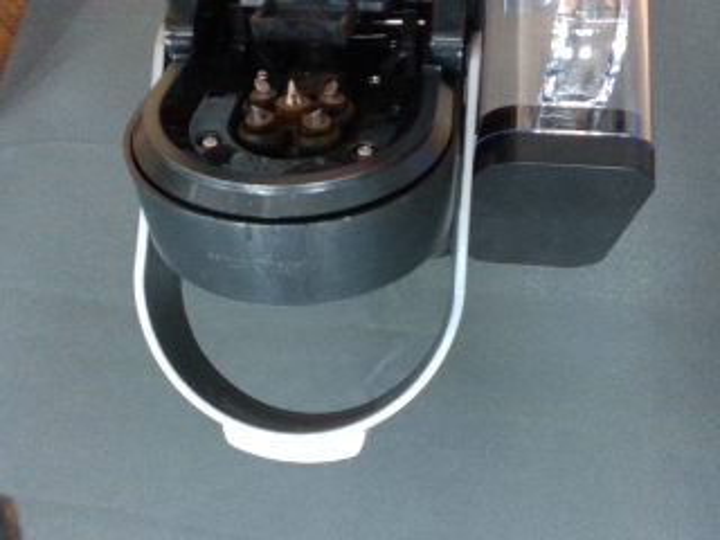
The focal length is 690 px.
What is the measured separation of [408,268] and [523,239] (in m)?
0.156

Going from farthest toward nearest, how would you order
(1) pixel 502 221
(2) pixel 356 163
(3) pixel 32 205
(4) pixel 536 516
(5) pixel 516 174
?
(3) pixel 32 205 → (4) pixel 536 516 → (1) pixel 502 221 → (5) pixel 516 174 → (2) pixel 356 163

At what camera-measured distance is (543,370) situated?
1.536ft

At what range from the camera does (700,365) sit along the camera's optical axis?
0.457 meters

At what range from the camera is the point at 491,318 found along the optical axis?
0.485 meters

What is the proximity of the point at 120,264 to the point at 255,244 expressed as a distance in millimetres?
361

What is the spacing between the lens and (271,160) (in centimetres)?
21.0

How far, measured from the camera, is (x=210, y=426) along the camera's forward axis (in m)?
0.472

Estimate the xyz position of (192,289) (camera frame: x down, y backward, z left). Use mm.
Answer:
(15, -513, 134)

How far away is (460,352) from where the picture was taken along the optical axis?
47.7 cm

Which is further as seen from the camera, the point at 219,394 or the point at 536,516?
the point at 536,516

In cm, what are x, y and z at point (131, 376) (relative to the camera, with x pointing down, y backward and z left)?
(7.6, -48.7, 16.9)

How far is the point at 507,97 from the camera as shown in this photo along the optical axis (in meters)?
0.298

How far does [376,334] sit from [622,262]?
0.592 ft

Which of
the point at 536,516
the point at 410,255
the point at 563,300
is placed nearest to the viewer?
the point at 410,255

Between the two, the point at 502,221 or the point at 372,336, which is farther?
the point at 372,336

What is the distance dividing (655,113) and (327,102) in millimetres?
387

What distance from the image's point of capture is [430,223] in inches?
8.35

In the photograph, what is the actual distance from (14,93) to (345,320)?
1.151ft

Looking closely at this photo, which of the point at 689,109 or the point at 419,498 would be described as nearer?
the point at 419,498

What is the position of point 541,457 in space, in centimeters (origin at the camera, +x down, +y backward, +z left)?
(12.3, -44.8, -11.0)

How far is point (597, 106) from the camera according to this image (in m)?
0.286
